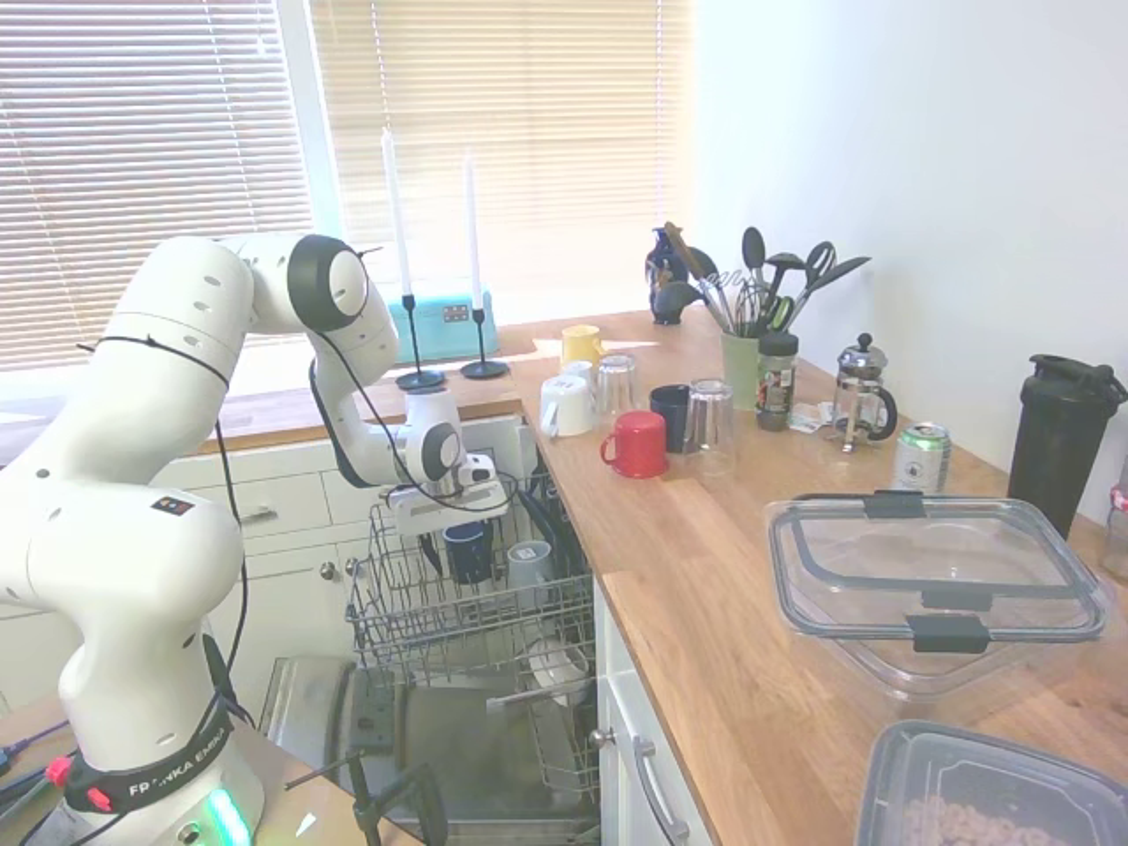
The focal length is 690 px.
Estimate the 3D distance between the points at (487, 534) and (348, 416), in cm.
36.1
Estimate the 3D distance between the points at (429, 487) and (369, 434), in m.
0.153
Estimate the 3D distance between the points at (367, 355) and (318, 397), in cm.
13.8
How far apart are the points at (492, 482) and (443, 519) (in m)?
0.109
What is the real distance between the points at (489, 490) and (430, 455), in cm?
19.9
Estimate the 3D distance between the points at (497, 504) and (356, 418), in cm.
30.4
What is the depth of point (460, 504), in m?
1.211
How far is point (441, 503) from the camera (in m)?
1.203
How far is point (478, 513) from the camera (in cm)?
122.4
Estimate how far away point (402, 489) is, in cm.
119.3
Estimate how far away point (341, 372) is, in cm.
90.7
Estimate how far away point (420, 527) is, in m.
1.205
